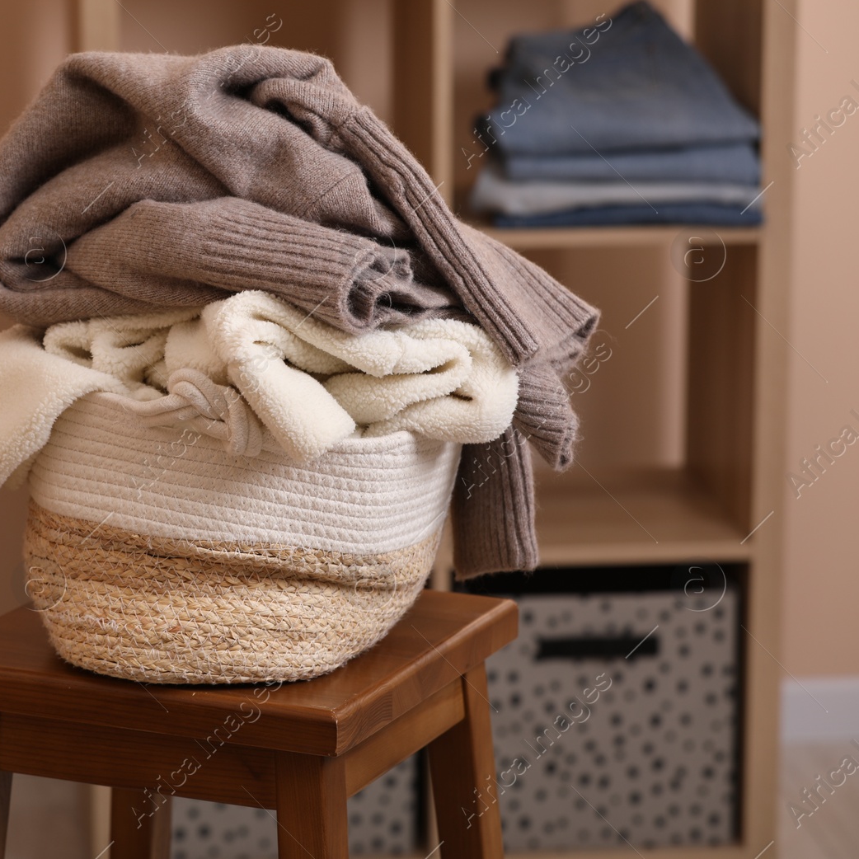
Query: What is the longest dimension of the wicker laundry basket?
A. 0.42 metres
B. 0.26 metres
Result: B
Query: Which has the lower depth value, the folded denim garment located at (596, 194) or the cream fleece garment located at (210, 391)?
A. the cream fleece garment
B. the folded denim garment
Result: A
Query: Give me a length estimate for the folded denim garment located at (596, 194).
A. 0.31 metres
B. 0.48 metres
Result: A
Query: how long is the ribbed sweater cuff located at (494, 509) actually, not in the image
A. 0.20 metres
B. 0.05 metres
C. 0.41 metres
D. 0.10 metres
Result: D
